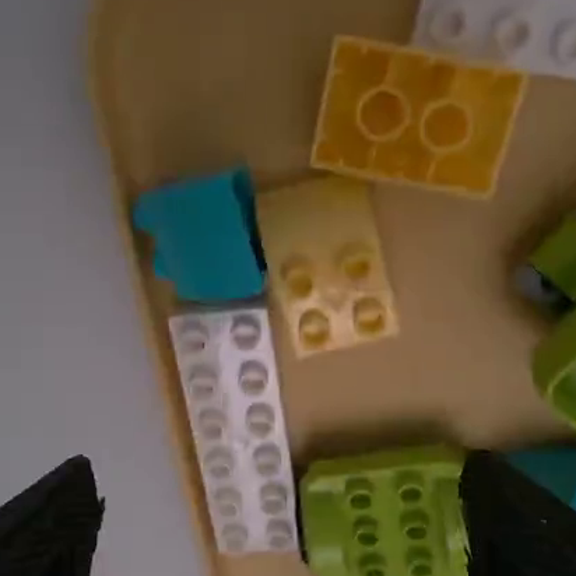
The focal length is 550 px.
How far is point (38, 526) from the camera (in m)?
0.07
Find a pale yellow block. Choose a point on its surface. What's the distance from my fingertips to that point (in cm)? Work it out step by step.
Where the fingertips would meet: pixel (281, 484), depth: about 9.5 cm
Pale yellow block: pixel (326, 264), depth: about 15.6 cm
Forward = object depth - fingertip depth = 15.6 - 9.5 = 6.1 cm
Right of the fingertips: about 1.3 cm
Down from the fingertips: about -4.1 cm
Straight-line distance = sqrt(forward^2 + right^2 + down^2) = sqrt(6.1^2 + 1.3^2 + (-4.1)^2) = 7.5 cm
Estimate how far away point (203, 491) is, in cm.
20.1
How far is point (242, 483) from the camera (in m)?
0.19
